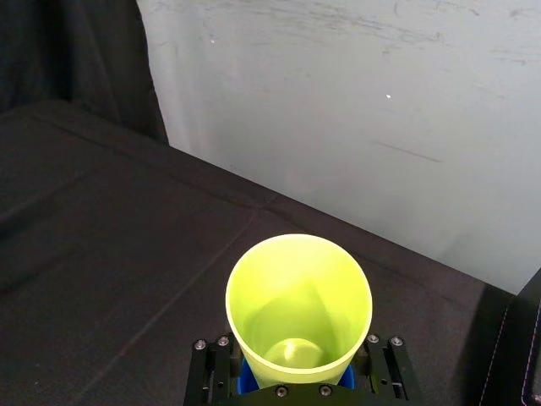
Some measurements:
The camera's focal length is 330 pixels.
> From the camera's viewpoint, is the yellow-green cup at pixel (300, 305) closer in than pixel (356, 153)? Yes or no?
Yes
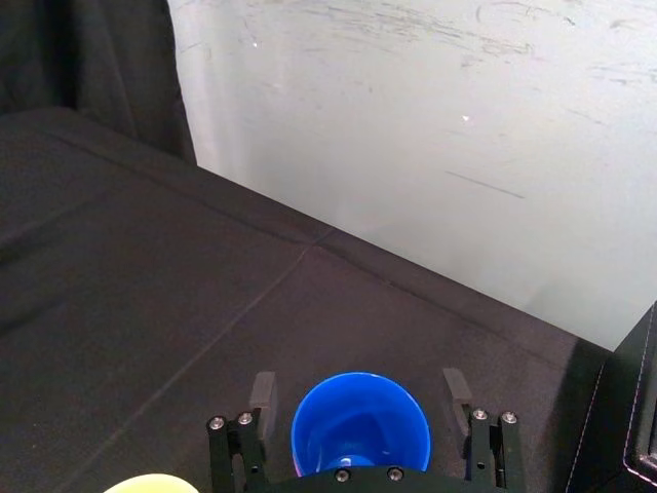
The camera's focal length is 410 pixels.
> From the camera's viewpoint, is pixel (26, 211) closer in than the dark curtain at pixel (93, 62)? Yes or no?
Yes
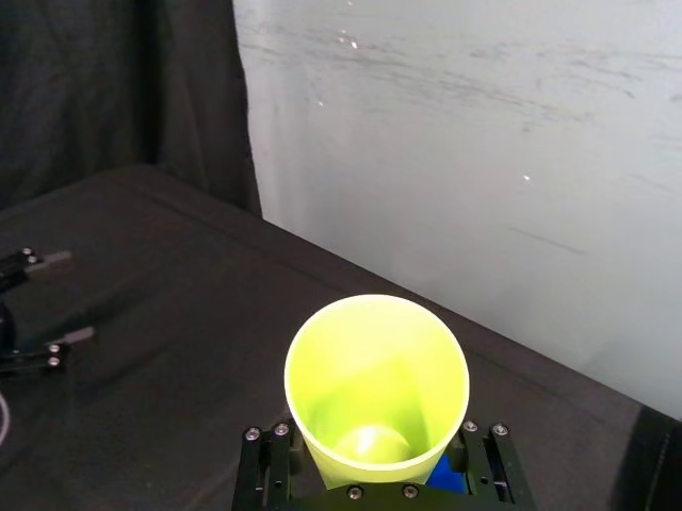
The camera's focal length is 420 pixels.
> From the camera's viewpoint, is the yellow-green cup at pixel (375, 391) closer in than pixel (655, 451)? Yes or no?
Yes
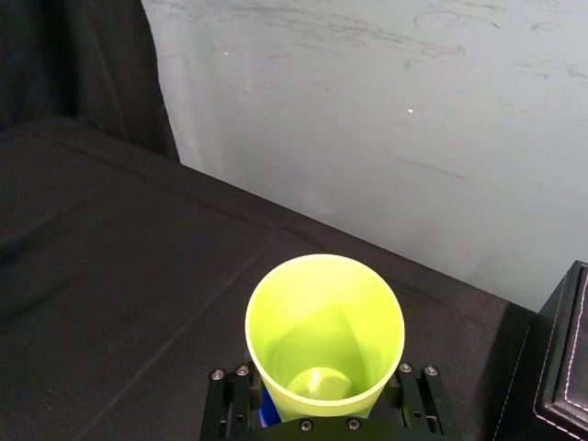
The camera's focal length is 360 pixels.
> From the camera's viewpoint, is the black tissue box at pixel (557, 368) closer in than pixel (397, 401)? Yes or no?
No
